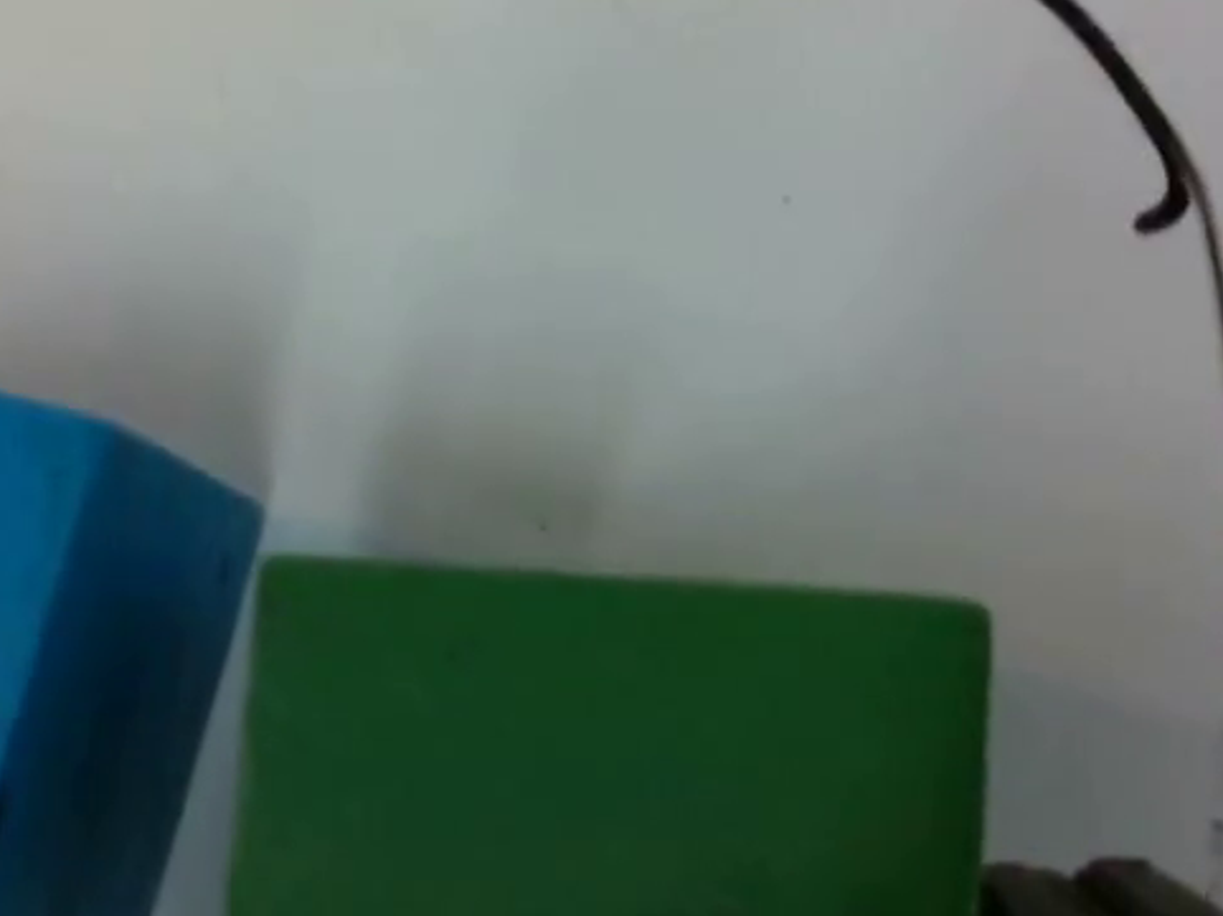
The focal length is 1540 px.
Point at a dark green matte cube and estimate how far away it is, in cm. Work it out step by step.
Position in the image: (602, 846)
Endpoints: (236, 840), (975, 882)
Span in pixels = √((975 − 236)² + (882 − 840)²) = 740 px
Real span ≈ 4.9 cm
Depth = focal length × real span ÷ span in pixels = 1540 × 4.9 ÷ 740 = 10.2 cm
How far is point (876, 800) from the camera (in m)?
0.10
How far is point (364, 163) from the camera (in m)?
0.17
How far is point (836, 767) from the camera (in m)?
0.10
